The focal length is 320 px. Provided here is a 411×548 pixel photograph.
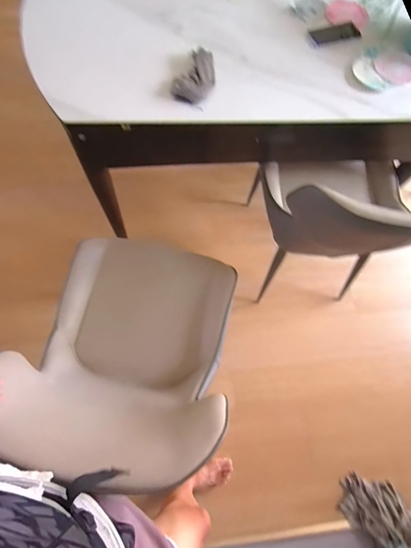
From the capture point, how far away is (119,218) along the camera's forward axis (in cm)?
104.7

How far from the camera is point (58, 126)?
6.015 ft

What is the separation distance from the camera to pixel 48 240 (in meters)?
1.435

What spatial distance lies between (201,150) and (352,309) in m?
0.943

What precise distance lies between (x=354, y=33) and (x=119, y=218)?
879mm

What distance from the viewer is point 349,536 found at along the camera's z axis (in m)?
1.099

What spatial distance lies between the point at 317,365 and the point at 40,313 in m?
1.187

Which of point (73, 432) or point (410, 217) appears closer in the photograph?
point (73, 432)

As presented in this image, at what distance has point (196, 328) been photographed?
36.95 inches

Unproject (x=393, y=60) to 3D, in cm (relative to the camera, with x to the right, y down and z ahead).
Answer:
(50.7, -57.4, 85.7)

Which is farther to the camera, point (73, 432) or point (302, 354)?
point (302, 354)

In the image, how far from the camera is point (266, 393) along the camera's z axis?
1.243 meters

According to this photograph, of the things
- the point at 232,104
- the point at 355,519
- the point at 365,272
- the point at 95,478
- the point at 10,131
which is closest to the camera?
the point at 95,478

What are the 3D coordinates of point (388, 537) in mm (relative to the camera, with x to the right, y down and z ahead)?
(614, 886, 1070)

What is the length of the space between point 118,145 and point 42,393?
609mm

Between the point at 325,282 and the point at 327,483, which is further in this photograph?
the point at 325,282

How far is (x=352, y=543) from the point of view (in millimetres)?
1091

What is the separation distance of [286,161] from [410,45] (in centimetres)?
42.1

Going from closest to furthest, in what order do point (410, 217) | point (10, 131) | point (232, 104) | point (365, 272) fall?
point (410, 217)
point (232, 104)
point (365, 272)
point (10, 131)

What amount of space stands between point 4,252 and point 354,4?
1.548 metres

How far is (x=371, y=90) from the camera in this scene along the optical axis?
823 millimetres

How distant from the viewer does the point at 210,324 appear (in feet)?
3.032

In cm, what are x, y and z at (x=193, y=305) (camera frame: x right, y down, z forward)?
(-3.5, 9.8, 97.2)
